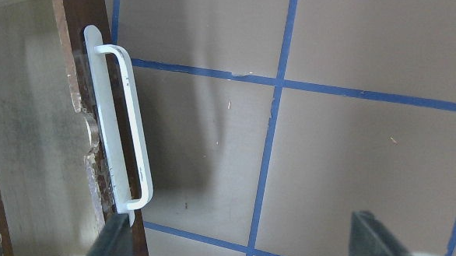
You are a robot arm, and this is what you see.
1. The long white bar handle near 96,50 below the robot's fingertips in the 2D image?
no
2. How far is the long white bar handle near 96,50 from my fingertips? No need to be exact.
around 10 in
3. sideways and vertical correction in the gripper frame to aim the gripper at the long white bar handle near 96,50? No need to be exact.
5 in to the left / 3 in up
